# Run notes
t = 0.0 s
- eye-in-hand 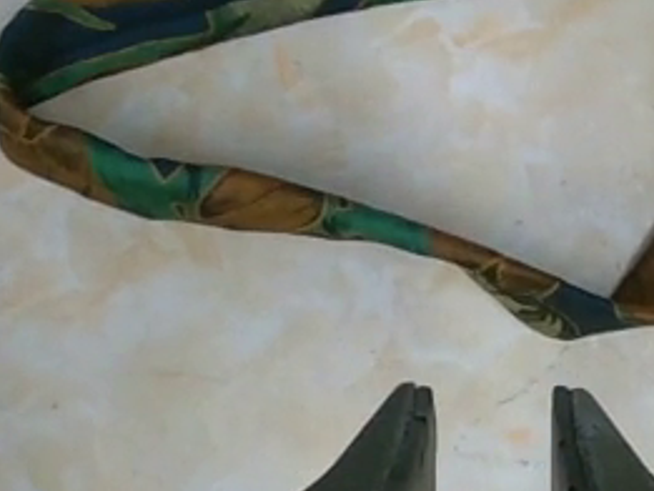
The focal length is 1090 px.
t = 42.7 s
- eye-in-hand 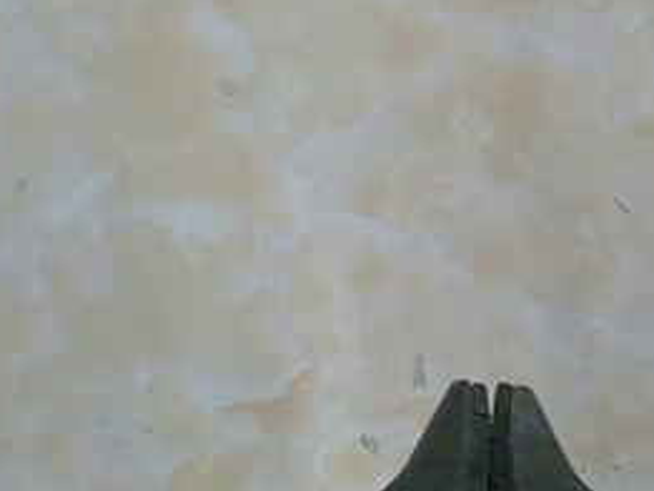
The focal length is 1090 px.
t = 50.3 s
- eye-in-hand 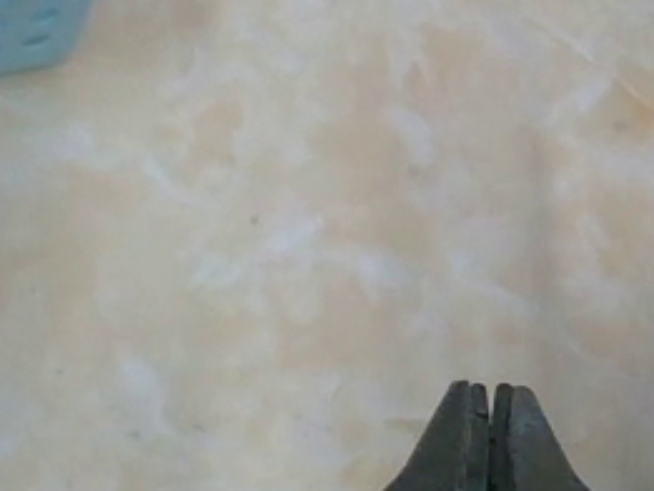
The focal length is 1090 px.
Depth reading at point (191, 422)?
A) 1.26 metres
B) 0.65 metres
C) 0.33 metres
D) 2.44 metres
C

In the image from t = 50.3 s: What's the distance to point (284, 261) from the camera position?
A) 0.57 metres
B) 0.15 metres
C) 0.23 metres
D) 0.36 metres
D

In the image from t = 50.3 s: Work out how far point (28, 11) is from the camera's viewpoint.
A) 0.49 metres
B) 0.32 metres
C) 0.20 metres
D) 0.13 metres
B

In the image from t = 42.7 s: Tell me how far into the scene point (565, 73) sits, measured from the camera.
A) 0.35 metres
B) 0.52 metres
A

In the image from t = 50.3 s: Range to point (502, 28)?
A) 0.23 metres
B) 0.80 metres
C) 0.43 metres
C

